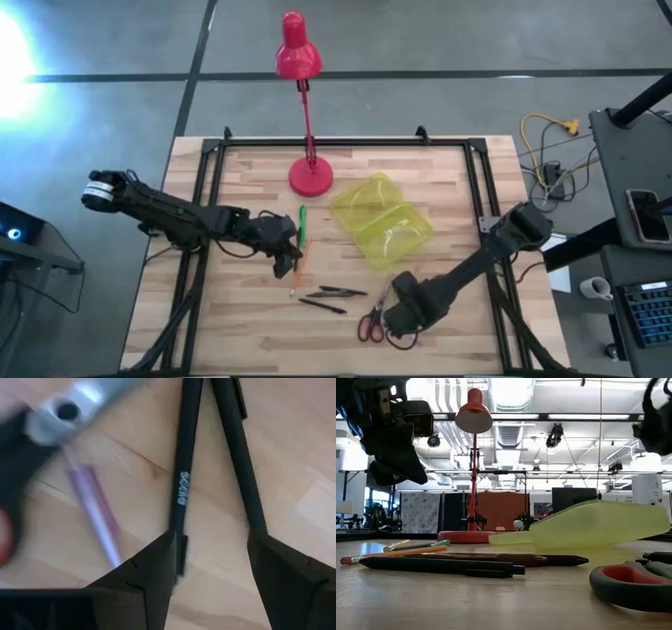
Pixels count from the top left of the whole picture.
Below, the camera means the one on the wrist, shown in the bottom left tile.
Left or right: where is the thin pink pen at (95, 515) relative to the jaws?
left
Looking down the gripper's axis, how far ahead of the tips is the thin pink pen at (95, 515)?
1.0 inches
